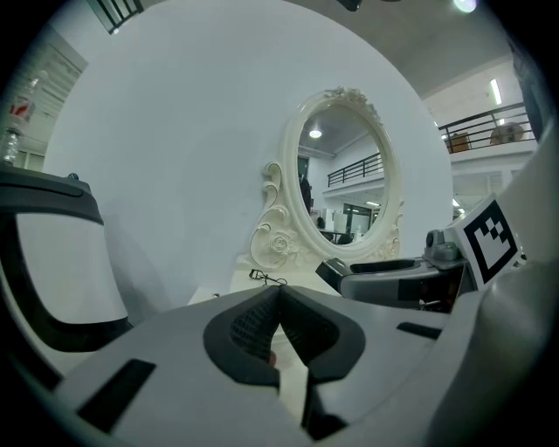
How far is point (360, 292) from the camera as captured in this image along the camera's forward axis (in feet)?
0.36

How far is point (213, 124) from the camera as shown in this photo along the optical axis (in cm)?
34.5

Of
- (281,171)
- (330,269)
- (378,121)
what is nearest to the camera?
(330,269)

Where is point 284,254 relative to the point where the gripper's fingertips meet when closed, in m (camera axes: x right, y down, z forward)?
(0.010, 0.042, 0.269)

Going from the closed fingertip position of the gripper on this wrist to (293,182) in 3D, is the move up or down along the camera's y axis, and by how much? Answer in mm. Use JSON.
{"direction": "up", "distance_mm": 167}

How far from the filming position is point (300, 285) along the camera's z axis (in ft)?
1.11

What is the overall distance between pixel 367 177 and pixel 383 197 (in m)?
0.13

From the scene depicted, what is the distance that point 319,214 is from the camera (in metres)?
0.44

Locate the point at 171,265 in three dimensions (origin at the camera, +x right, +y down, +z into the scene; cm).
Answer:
(-35.6, 14.8, 36.2)

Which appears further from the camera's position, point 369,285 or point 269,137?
point 269,137

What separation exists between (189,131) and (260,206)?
1.142 feet

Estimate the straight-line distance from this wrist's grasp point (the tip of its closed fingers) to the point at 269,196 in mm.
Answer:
293

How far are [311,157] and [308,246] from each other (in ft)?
0.98

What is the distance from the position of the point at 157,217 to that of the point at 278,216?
39.1 centimetres

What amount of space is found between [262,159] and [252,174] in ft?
0.18

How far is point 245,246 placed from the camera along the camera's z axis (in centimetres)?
40.2

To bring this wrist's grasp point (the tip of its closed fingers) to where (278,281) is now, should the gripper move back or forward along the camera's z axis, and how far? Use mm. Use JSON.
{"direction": "forward", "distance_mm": 226}

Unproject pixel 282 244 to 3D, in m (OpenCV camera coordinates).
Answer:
(0.013, 0.063, 0.369)

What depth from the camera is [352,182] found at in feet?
1.55

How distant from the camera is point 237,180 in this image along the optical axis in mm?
380

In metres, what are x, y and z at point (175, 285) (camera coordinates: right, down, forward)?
(-0.356, 0.224, 0.369)

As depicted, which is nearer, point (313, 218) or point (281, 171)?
point (281, 171)

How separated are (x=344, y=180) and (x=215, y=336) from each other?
0.55 metres

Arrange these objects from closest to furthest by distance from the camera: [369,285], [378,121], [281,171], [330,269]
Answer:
[369,285] < [330,269] < [281,171] < [378,121]

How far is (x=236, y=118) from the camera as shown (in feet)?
1.16

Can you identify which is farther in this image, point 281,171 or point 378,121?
point 378,121

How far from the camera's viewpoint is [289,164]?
0.36 meters
